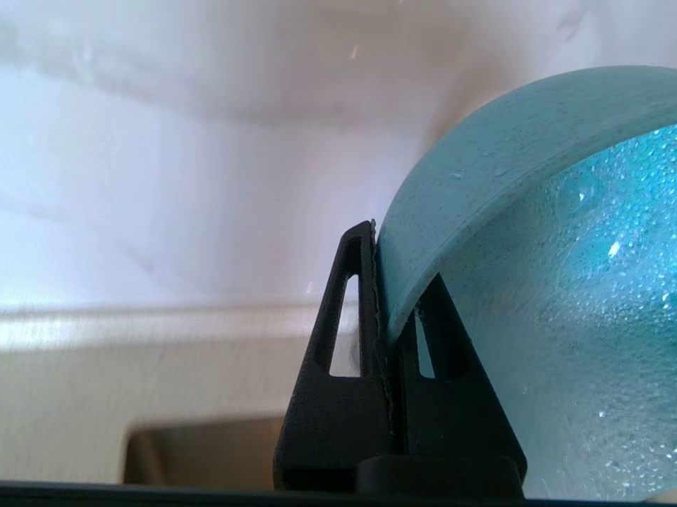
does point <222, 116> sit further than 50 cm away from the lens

No.

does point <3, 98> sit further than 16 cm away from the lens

Yes.

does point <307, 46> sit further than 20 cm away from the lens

Yes.

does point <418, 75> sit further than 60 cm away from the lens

No.

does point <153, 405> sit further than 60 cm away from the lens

No.

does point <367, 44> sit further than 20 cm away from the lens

Yes.

